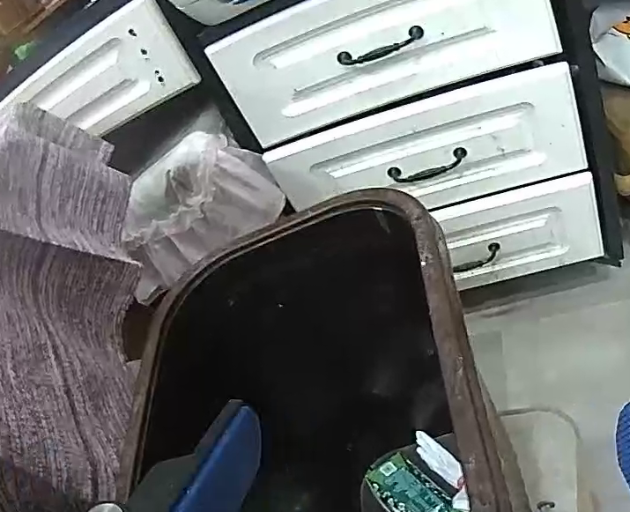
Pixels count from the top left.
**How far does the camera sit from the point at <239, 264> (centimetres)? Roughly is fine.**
40 cm, roughly.

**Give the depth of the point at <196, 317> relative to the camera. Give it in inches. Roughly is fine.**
Around 16 in.

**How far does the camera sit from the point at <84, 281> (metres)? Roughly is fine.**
Roughly 0.35 m.

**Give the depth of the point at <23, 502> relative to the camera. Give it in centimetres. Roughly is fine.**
Around 25 cm.

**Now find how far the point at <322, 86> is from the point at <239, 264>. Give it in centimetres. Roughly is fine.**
Around 37 cm, point to point.

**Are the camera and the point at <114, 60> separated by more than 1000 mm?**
no

